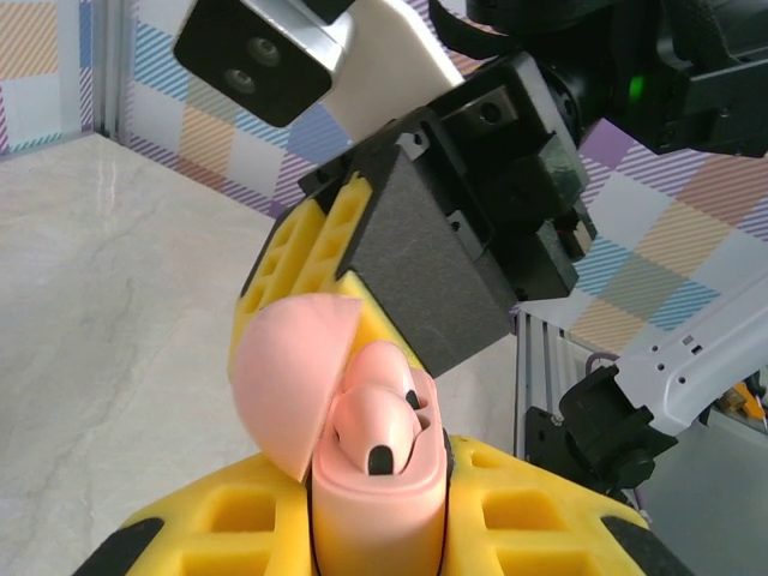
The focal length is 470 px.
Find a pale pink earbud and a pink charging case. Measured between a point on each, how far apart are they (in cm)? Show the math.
Pale pink earbud: pixel (377, 426), depth ≈ 6.5 cm
Pink charging case: pixel (377, 525), depth ≈ 6.2 cm
Difference in the image plane ≈ 1.2 cm
Depth difference = 6.5 - 6.2 = 0.3 cm
Straight-line distance = sqrt(difference in the image plane^2 + depth difference^2) = sqrt(1.2^2 + 0.3^2) = 1.2 cm
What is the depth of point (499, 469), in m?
0.073
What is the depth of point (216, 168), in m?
0.777
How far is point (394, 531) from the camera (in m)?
0.062
